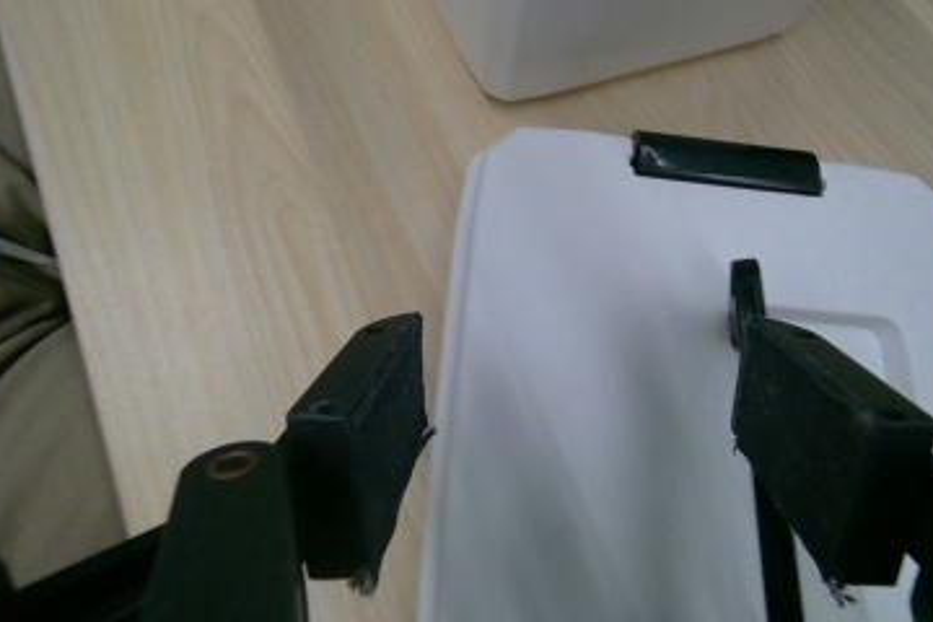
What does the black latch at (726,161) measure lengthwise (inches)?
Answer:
2.6 inches
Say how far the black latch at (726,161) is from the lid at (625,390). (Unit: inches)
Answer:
3.5 inches
